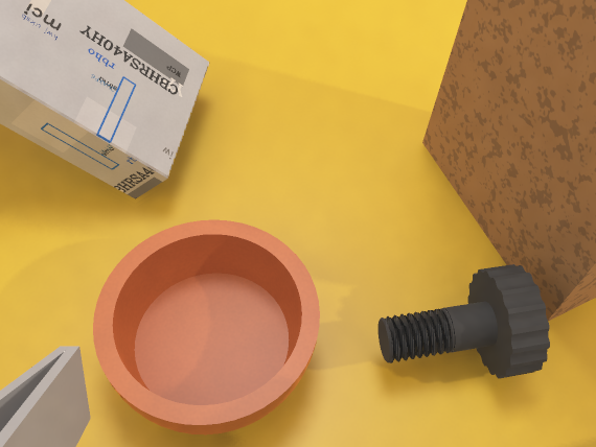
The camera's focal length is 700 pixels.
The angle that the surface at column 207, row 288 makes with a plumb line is 90 degrees.
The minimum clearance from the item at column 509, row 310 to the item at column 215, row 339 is 0.6 inches.
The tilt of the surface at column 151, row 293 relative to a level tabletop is 73 degrees.
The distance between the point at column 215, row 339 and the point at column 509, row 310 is 3.0 inches.
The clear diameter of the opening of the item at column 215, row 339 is 1.8 inches.
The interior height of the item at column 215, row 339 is 0.7 inches.
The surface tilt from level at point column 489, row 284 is 89 degrees.
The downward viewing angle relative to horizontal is 58 degrees.
